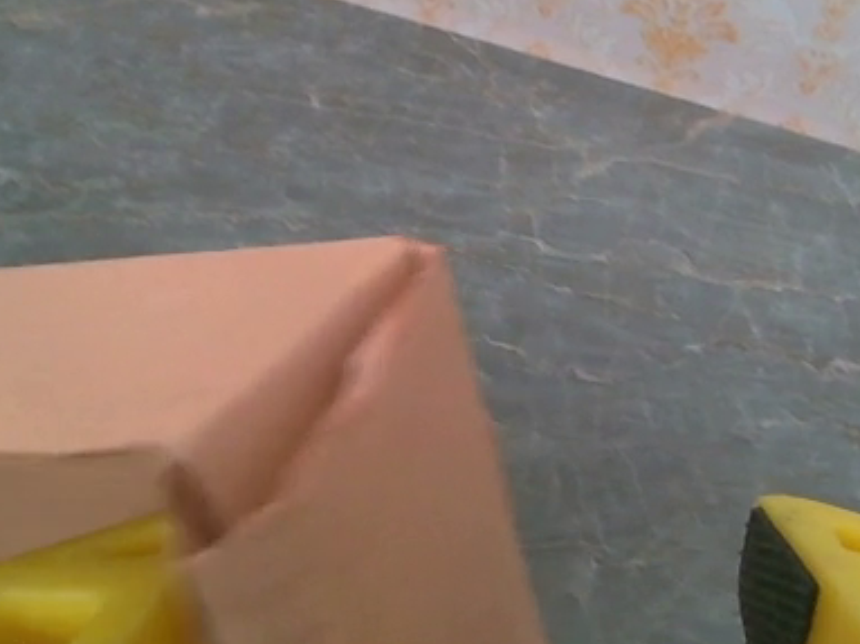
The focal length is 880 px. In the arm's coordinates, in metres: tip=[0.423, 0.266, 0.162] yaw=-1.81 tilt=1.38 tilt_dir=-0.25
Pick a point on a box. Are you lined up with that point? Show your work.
Box: at (344, 553)
Going straight down, the gripper lands at: (502, 538)
Gap right in the picture ≈ -0.014 m
Gap up in the picture ≈ -0.017 m
Picture right, in the arm's axes = (cos(yaw), sin(yaw)) = (cos(-1.81), sin(-1.81)) = (-0.237, -0.972)
Picture up, in the arm's axes = (-sin(yaw), cos(yaw)) = (0.972, -0.237)
Move = gap right × picture right + gap up × picture up = -0.014 × (-0.237, -0.972) + (-0.017) × (0.972, -0.237) = (-0.013, 0.018) m
Goal = tip + move = (0.423, 0.266) + (-0.013, 0.018) = (0.410, 0.284) m
Length of the move = √((-0.013)² + 0.018²) = 0.022 m
Lined up (within 0.02 m)? 0.022 ≥ 0.02, so no
